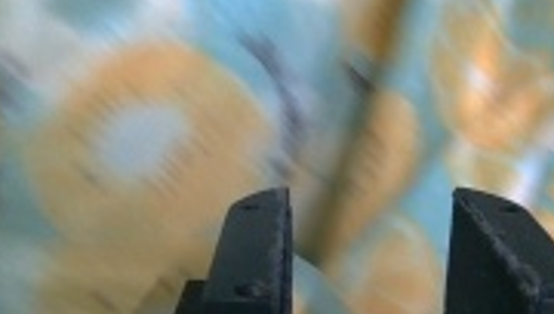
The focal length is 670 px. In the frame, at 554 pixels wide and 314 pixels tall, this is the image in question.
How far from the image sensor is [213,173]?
0.653 ft

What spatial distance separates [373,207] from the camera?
19.1 cm

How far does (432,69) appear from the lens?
20.9 centimetres

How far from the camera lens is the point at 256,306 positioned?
7.5 cm

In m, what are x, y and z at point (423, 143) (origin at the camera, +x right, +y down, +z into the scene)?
(0.044, -0.004, 0.200)

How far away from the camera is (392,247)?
186mm

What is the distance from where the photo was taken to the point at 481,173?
0.20 m

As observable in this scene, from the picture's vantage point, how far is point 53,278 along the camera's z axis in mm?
187

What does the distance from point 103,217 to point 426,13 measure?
0.388 feet

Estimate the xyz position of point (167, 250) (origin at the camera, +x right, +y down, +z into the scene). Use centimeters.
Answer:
(-3.1, 2.7, 19.1)

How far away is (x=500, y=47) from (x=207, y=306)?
0.17 meters

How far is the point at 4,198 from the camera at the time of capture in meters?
0.19

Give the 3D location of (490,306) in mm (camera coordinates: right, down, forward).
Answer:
(29, 20, 87)

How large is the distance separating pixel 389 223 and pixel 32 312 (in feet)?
0.33

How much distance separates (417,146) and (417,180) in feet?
0.04

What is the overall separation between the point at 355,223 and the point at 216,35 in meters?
0.07

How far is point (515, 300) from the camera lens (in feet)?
0.26

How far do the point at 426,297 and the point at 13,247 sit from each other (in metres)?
0.12
